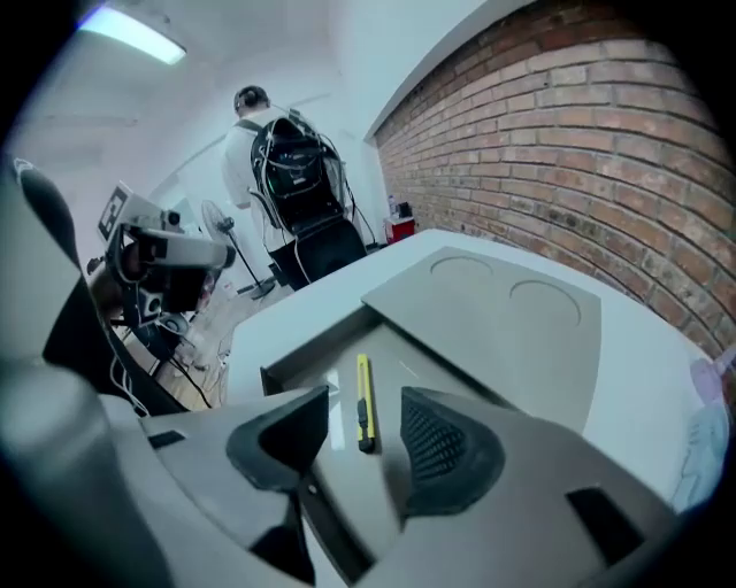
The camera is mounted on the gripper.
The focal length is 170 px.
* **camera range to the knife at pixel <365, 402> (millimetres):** 144
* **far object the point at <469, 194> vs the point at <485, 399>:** point at <469, 194>
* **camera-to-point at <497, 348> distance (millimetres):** 111
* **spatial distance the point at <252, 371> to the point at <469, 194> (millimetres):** 1023
